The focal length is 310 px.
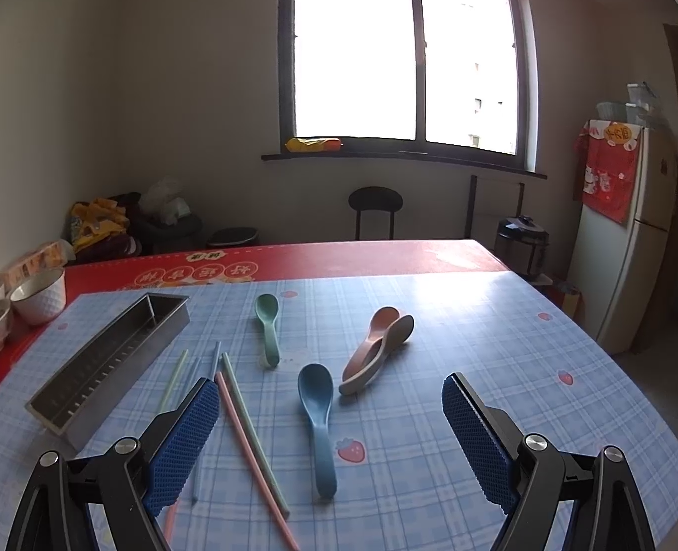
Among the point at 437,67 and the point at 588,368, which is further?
the point at 437,67

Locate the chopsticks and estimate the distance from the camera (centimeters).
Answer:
[254, 443], 24.2 centimeters

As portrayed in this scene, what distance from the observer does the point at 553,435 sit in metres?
0.231

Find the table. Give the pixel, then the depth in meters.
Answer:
(557, 329), 0.407 meters

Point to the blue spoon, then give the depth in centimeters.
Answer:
(318,418), 26.3 centimeters

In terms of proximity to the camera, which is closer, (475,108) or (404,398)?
(404,398)

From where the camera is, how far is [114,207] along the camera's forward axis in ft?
3.131

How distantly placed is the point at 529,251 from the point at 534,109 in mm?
929

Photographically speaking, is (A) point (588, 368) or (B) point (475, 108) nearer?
(A) point (588, 368)

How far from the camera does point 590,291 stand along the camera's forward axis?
4.387 ft

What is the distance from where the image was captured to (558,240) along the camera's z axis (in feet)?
5.259

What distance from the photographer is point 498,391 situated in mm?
301

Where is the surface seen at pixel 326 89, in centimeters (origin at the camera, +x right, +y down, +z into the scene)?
(-5.2, -93.5, 134.0)

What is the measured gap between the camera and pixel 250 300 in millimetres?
496

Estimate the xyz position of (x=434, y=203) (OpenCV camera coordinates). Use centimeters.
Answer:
(48.2, -37.0, 148.5)

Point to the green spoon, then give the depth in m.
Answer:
[267, 326], 0.393 m

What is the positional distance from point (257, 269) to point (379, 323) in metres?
0.310

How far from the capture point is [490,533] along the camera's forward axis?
0.154 metres

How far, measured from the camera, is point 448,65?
1328 mm

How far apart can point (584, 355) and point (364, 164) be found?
123.7 cm

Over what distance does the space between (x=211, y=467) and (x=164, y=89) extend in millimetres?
1555
